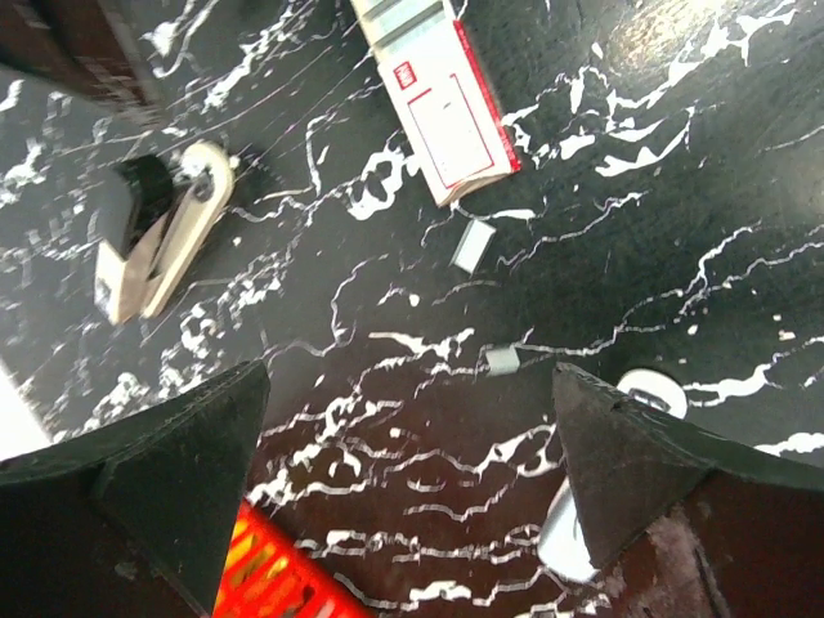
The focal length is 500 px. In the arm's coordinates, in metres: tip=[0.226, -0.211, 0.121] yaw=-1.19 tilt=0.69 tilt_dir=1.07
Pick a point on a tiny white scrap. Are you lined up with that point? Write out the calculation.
Tiny white scrap: pixel (479, 232)
Where the gripper would land if lowered straight down: (517, 284)
Gap right in the picture ≈ -0.020 m
Gap up in the picture ≈ 0.023 m
Picture right, in the arm's axes = (cos(yaw), sin(yaw)) = (cos(-1.19), sin(-1.19)) = (0.372, -0.928)
Picture up, in the arm's axes = (-sin(yaw), cos(yaw)) = (0.928, 0.372)
Move = gap right × picture right + gap up × picture up = -0.020 × (0.372, -0.928) + 0.023 × (0.928, 0.372) = (0.014, 0.027) m
Target = tip + move = (0.226, -0.211) + (0.014, 0.027) = (0.240, -0.184) m
Distance to move = √(0.014² + 0.027²) = 0.030 m
Lined up (within 0.02 m)? 0.030 ≥ 0.02, so no
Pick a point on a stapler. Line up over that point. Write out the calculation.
Stapler: pixel (152, 231)
Where the gripper would land if lowered straight down: (517, 284)
Gap right in the picture ≈ -0.201 m
Gap up in the picture ≈ 0.012 m
Picture right, in the arm's axes = (cos(yaw), sin(yaw)) = (cos(-1.19), sin(-1.19)) = (0.372, -0.928)
Picture up, in the arm's axes = (-sin(yaw), cos(yaw)) = (0.928, 0.372)
Move = gap right × picture right + gap up × picture up = -0.201 × (0.372, -0.928) + 0.012 × (0.928, 0.372) = (-0.064, 0.191) m
Target = tip + move = (0.226, -0.211) + (-0.064, 0.191) = (0.162, -0.020) m
Distance to move = √((-0.064)² + 0.191²) = 0.201 m
Lined up already (within 0.02 m)? 0.201 ≥ 0.02, so no
